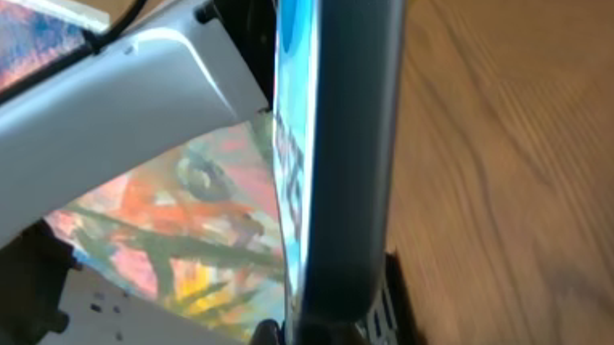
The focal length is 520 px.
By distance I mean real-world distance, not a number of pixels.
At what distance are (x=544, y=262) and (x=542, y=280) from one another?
0.048 ft

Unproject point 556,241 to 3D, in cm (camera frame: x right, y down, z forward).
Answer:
(20.3, 5.6, 43.2)

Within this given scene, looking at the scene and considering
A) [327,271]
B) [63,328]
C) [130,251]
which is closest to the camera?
[327,271]

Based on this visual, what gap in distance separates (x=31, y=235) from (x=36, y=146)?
100mm

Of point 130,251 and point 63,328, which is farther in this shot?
point 130,251

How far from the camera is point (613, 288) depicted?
380 mm

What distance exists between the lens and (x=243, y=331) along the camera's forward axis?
1.402m

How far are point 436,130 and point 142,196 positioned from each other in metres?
0.657

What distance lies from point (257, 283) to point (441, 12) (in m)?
0.805

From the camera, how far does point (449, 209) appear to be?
1.849 ft

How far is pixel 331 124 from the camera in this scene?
0.063 m

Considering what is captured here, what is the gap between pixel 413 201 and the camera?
2.051 feet

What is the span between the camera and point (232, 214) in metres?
1.105

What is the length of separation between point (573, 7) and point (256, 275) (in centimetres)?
93.3

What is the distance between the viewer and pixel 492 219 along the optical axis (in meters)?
0.502

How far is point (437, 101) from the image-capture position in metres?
0.644

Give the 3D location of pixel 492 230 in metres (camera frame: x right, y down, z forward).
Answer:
(0.174, 0.054, 0.498)

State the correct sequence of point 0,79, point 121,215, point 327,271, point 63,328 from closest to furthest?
point 327,271
point 63,328
point 0,79
point 121,215

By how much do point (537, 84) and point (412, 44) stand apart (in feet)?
0.883

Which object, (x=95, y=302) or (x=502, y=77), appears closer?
(x=95, y=302)

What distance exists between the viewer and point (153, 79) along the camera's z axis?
225 millimetres

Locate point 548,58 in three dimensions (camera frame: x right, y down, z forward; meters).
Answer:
(0.231, -0.110, 0.504)

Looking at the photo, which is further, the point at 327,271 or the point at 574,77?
the point at 574,77
